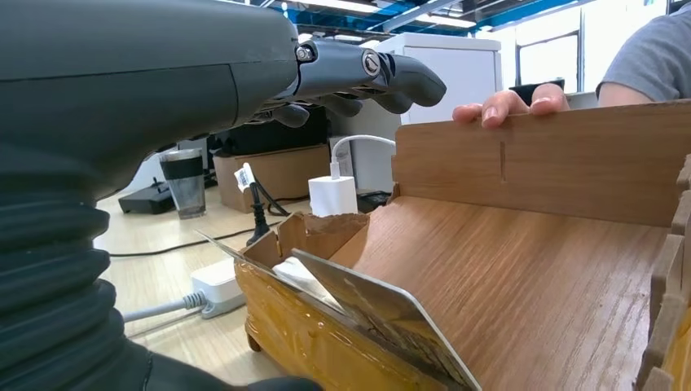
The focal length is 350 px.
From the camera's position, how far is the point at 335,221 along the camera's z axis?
0.27 m

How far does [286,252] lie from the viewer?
0.24 metres

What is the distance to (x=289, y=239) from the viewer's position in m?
0.25
